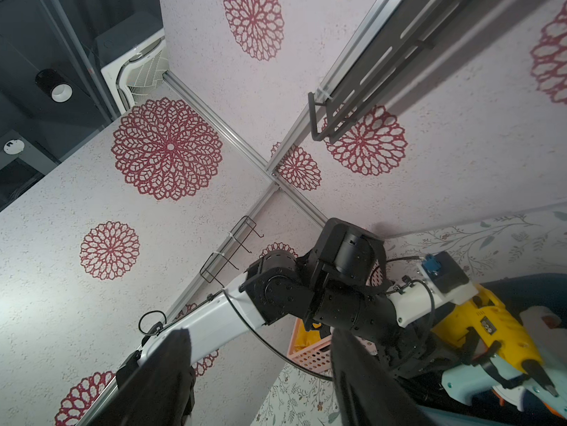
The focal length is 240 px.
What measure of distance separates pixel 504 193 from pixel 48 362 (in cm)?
116.2

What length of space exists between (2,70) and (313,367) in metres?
3.433

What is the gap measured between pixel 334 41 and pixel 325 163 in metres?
0.327

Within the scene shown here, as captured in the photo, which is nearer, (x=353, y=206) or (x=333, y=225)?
(x=333, y=225)

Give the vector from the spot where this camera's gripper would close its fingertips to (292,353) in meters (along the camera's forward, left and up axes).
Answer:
(0.505, -0.029, -0.275)

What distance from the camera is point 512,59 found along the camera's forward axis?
0.371 metres

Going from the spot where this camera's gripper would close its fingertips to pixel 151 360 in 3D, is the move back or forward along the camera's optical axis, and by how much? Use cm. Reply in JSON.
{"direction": "back", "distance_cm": 2.4}

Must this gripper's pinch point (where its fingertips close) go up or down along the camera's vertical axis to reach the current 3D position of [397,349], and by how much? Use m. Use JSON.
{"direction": "down", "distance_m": 0.110}

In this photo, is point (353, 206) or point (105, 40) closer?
point (353, 206)

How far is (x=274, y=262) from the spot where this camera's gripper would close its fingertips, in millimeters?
211

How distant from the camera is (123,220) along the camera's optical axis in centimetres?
73.9

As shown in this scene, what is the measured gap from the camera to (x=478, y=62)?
39.3cm

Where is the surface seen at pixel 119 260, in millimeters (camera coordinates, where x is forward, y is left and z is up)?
(713, 527, -142)

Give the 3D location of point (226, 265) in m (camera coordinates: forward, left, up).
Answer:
(0.805, 0.199, -0.167)

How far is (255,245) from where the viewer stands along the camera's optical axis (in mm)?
868

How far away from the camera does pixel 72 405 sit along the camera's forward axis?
23.69 inches

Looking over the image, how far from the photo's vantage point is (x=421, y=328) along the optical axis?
1.022 feet

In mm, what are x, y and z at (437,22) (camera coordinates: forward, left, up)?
(294, -178, 207)

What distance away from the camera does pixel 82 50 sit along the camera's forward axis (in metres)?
1.767

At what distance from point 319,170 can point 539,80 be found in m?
0.484

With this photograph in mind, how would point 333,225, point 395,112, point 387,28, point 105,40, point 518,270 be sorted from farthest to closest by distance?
point 105,40 → point 395,112 → point 518,270 → point 387,28 → point 333,225

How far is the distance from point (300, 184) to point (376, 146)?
352 millimetres

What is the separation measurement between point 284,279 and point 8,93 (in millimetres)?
3503

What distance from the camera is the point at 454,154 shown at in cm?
51.1

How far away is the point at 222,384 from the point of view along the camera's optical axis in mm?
749

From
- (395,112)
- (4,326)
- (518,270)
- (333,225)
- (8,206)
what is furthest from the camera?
(8,206)

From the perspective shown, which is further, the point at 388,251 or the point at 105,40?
the point at 105,40
